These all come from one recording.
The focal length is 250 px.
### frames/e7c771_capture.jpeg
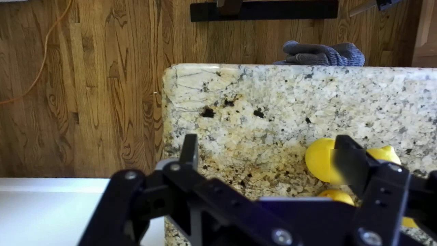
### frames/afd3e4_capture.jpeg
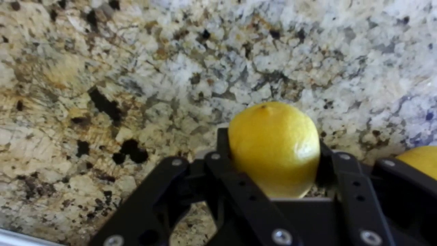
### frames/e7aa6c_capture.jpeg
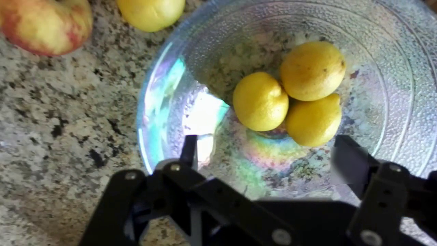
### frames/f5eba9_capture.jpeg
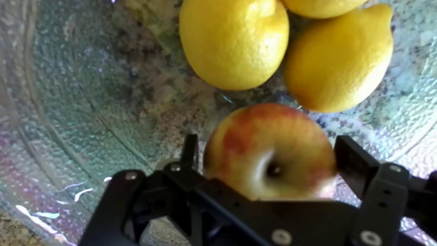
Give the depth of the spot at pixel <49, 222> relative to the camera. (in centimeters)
About 13.0cm
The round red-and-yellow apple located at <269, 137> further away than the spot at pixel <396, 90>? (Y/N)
N
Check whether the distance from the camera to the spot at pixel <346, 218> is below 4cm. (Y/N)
N
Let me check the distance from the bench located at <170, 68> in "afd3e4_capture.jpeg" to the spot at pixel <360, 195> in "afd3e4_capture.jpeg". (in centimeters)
About 13.7cm
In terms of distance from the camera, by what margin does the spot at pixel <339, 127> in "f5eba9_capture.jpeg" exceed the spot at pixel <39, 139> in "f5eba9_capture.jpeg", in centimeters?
About 9.3cm
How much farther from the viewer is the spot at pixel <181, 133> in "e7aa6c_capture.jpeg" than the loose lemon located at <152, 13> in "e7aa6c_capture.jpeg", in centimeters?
About 7.1cm
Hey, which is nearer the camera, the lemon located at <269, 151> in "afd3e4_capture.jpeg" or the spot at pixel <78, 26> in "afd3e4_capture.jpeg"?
The lemon located at <269, 151> in "afd3e4_capture.jpeg"
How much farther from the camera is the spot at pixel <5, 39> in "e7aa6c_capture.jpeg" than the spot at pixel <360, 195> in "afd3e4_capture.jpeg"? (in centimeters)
21.7cm
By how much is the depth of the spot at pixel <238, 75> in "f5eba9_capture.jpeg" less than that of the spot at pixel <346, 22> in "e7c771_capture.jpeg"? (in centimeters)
106.5cm
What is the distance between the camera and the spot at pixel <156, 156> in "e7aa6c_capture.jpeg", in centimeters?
About 26.3cm
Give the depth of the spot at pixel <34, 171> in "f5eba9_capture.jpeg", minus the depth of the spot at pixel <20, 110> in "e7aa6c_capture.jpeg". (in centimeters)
-22.0cm
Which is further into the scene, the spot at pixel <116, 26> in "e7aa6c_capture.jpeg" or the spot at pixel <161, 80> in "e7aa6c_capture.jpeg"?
The spot at pixel <116, 26> in "e7aa6c_capture.jpeg"
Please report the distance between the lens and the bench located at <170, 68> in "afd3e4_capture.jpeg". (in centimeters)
About 17.6cm
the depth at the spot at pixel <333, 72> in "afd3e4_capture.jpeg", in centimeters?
About 17.8cm
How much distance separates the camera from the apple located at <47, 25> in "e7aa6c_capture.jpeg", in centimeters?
About 22.5cm
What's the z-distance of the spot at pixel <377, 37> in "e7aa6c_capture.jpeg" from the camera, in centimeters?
About 23.0cm
